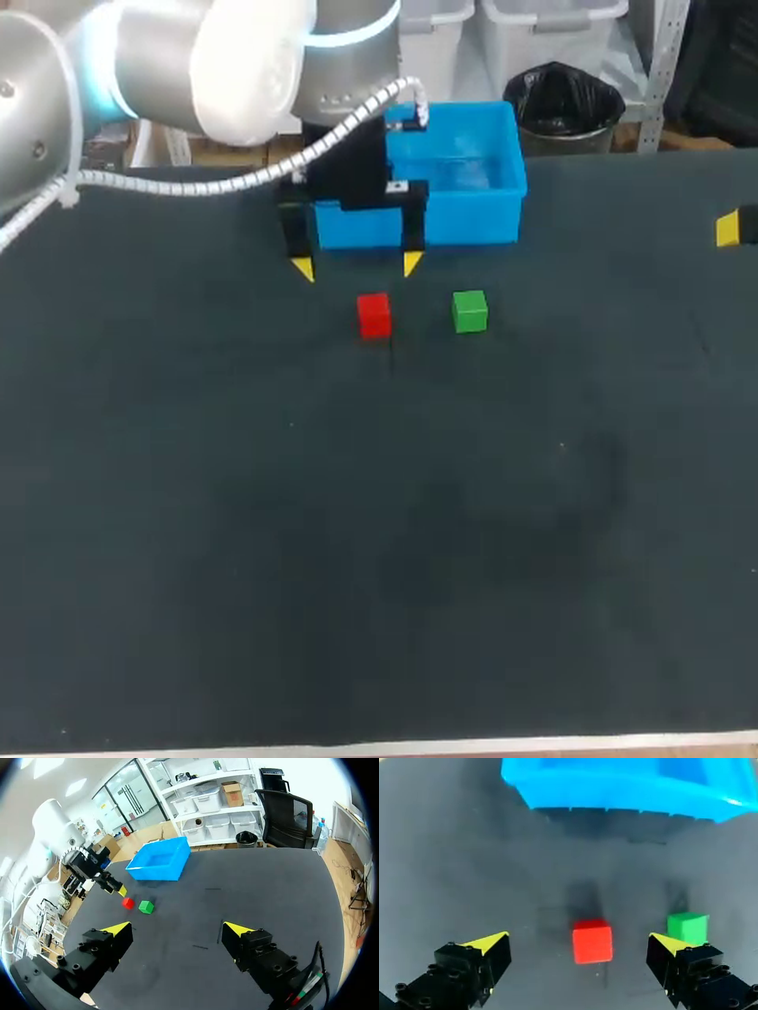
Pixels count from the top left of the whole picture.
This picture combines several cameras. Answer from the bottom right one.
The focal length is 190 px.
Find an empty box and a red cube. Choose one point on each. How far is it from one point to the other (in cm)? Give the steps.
Empty box: at (553, 789), depth ≈ 13.0 cm
Red cube: at (591, 941), depth ≈ 13.9 cm
Difference in the image plane ≈ 11.8 cm
Depth difference = 13.9 − 13.0 = 0.9 cm
Distance = √(difference in the image plane² + depth difference²) = √(11.8² + 0.9²) = 11.8 cm
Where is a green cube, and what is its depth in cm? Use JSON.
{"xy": [688, 928], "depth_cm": 14.4}
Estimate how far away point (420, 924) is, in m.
0.155
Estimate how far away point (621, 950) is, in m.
0.168
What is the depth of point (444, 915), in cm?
15.9
